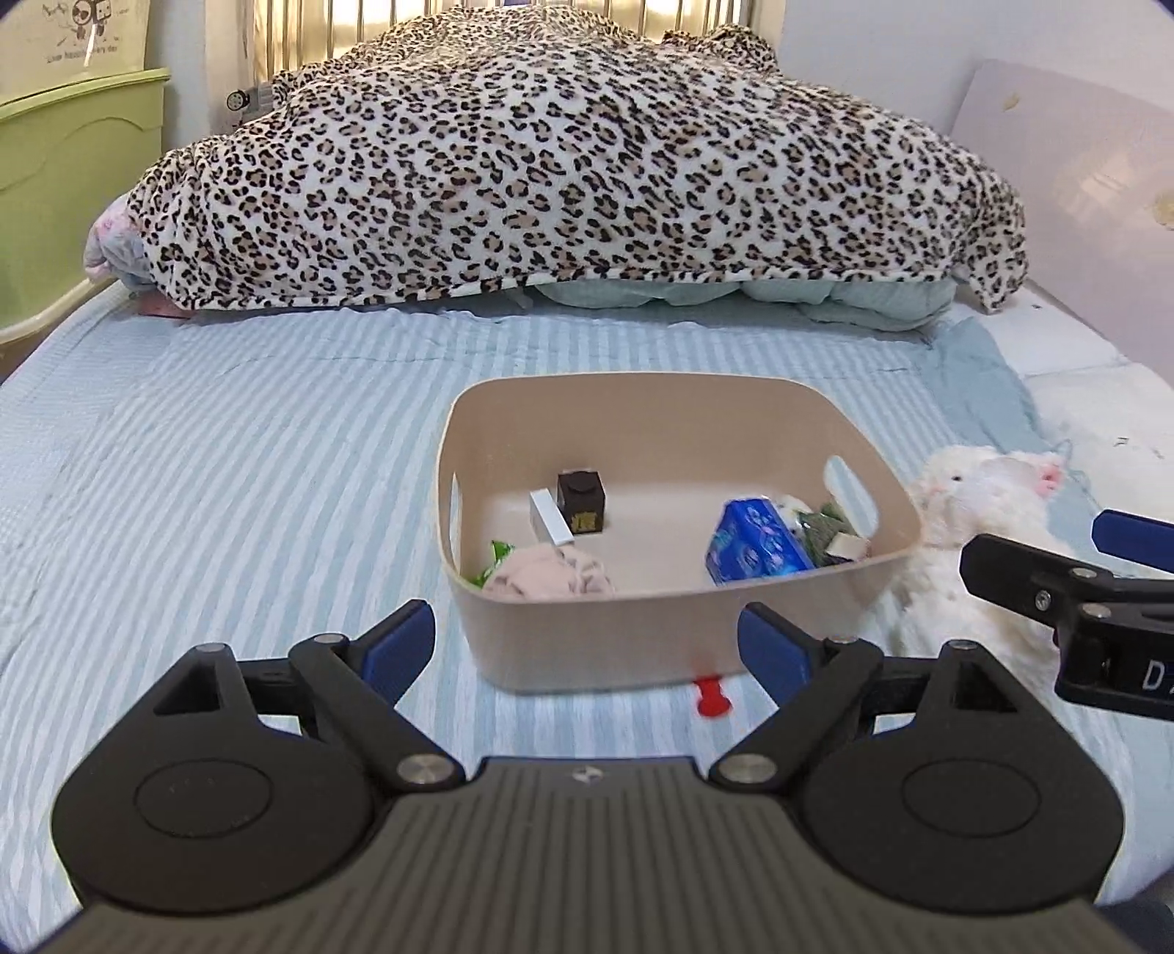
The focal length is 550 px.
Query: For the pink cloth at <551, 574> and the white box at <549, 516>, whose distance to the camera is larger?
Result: The white box
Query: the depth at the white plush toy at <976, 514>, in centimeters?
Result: 32.9 centimeters
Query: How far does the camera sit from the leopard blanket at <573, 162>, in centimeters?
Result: 57.7 centimeters
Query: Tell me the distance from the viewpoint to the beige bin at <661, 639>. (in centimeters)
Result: 27.9 centimeters
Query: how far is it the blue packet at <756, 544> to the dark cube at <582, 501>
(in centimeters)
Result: 13.4 centimeters
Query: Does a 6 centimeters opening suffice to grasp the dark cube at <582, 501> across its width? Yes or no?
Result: Yes
